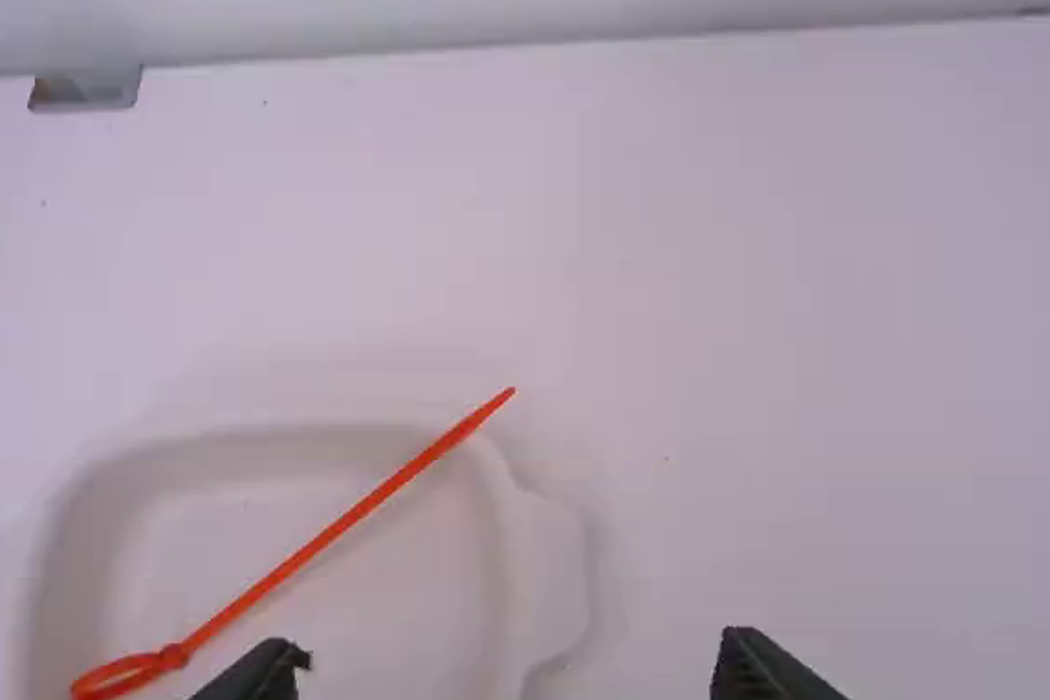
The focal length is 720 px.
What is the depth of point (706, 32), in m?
0.438
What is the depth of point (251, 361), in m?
0.349
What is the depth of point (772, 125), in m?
0.397
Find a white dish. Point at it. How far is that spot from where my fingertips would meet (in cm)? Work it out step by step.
Where the fingertips would meet: pixel (511, 673), depth ≈ 9.5 cm
White dish: pixel (427, 612), depth ≈ 29.7 cm
Ahead = object depth - fingertip depth = 29.7 - 9.5 = 20.2 cm
Right of the fingertips ≈ -3.3 cm
Down from the fingertips ≈ 4.9 cm
Total distance = √(ahead² + right² + down²) = √(20.2² + (-3.3)² + 4.9²) = 21.0 cm
